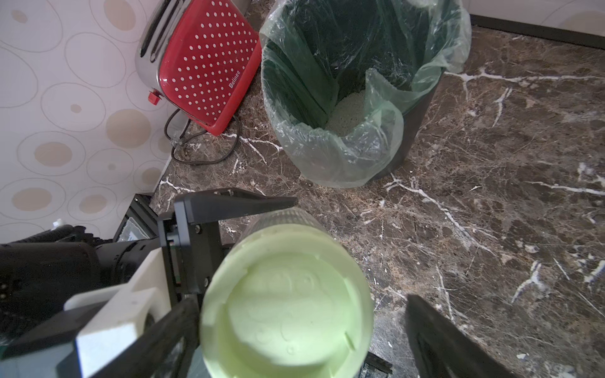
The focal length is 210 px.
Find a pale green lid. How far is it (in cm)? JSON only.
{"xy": [286, 322], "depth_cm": 9.5}
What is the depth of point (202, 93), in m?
0.489
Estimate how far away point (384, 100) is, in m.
0.182
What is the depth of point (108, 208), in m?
0.630
